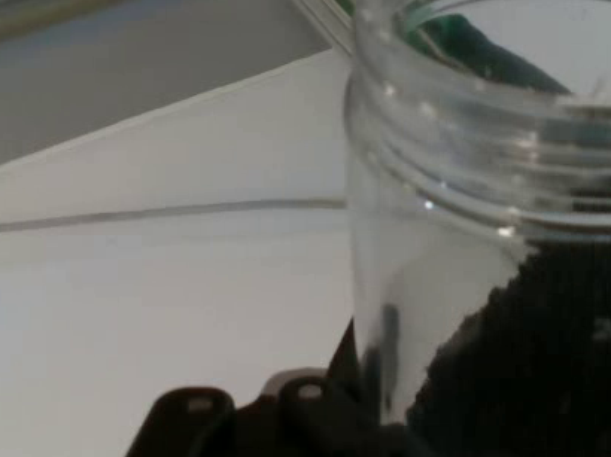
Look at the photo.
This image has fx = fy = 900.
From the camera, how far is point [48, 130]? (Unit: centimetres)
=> 91.5
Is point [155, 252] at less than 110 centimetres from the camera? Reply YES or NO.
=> YES
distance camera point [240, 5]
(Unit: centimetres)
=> 104.4
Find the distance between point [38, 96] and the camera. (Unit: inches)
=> 38.0
